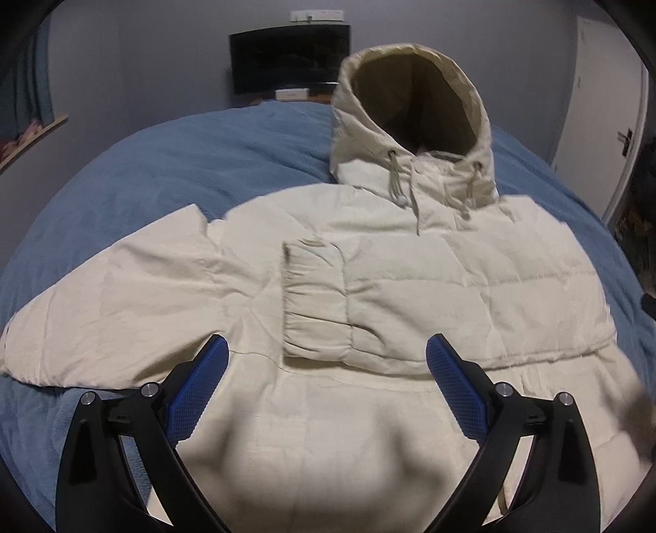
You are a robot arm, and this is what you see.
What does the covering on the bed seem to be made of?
It seems to be made of soft fabric.
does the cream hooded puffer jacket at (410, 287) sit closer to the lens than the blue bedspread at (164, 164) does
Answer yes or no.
yes
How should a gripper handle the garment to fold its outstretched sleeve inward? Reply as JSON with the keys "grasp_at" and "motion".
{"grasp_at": "the cuff end of the outstretched sleeve", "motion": "pinch the fabric gently, lift it slightly and lay it across the front of the garment"}
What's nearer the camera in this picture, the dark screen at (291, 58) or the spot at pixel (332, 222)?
spot at pixel (332, 222)
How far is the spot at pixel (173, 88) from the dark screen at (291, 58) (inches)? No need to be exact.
34
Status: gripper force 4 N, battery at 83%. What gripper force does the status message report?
The reported gripper force is 4 N.
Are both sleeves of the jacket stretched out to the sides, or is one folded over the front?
One sleeve is folded across the front, while the other is stretched out to the side.
